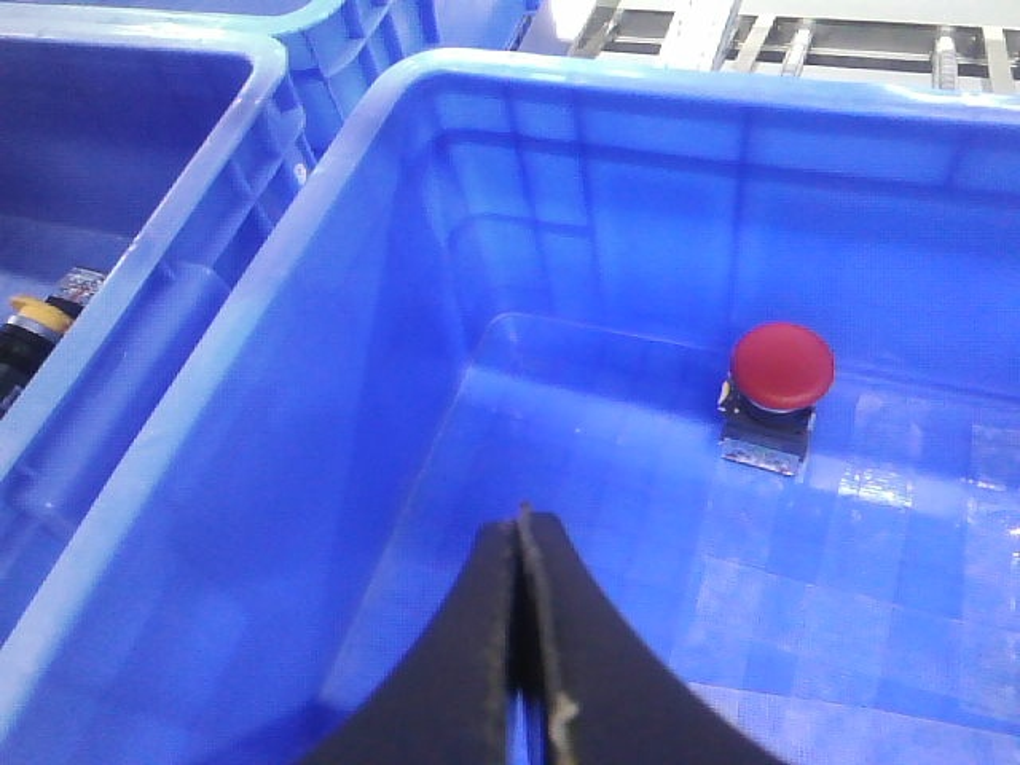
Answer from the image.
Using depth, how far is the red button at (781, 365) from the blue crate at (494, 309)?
About 16.4 centimeters, straight-line.
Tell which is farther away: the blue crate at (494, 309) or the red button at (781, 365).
Looks like the blue crate.
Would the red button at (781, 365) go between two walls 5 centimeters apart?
yep
